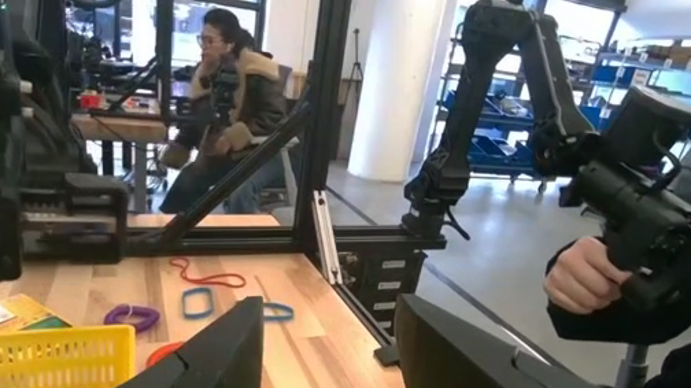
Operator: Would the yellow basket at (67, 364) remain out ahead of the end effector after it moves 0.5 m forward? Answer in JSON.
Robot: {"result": false}
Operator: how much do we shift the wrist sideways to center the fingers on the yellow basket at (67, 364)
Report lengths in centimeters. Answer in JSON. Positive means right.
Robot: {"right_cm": -21}
